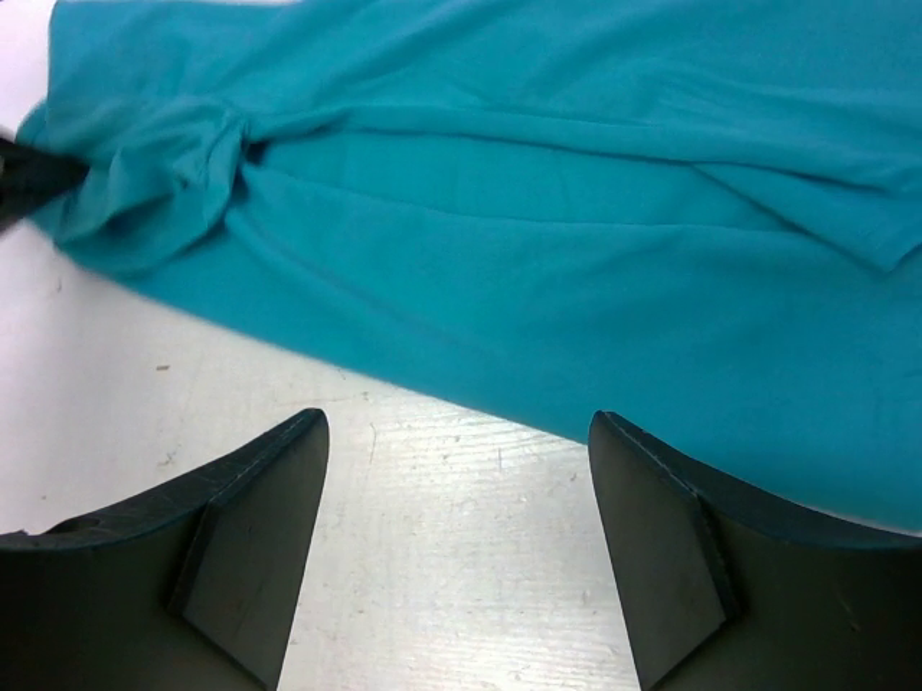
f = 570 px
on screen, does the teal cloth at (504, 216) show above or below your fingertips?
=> Above
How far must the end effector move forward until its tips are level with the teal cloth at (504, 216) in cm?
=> 15.5 cm
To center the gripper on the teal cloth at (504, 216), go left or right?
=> Right
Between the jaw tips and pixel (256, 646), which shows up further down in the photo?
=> Pixel (256, 646)
